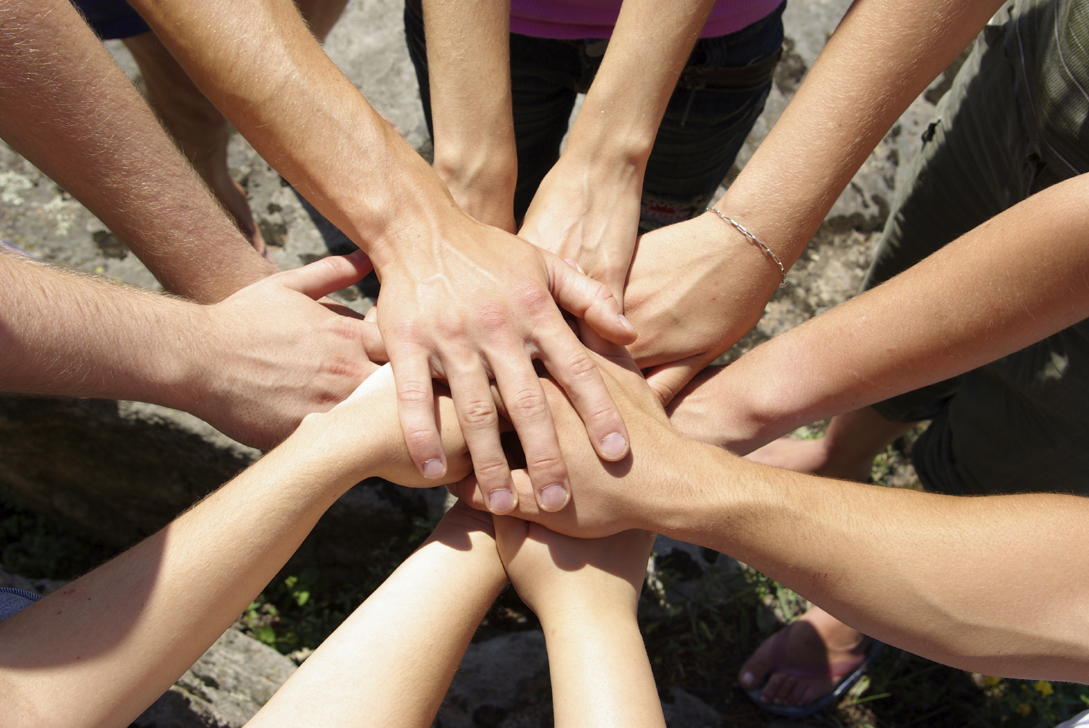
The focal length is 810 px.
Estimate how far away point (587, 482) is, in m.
0.51
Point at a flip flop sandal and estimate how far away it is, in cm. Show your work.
Position in the image: (814, 671)
Edge pixels: (745, 693), (883, 649)
Span in the image = sqrt((883 - 745)^2 + (693 - 649)^2) = 145 px
True span: about 13.3 cm
Depth = focal length * true span / span in the image = 810 * 13.3 / 145 = 74.3 cm
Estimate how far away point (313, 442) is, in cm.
49.5
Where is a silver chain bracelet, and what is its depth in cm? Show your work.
Position in the image: (754, 241)
Edge pixels: (709, 207), (785, 273)
Span in the image = sqrt((785 - 709)^2 + (273 - 207)^2) = 101 px
True span: about 7.0 cm
Depth = focal length * true span / span in the image = 810 * 7.0 / 101 = 56.1 cm
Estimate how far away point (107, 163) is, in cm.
52.8
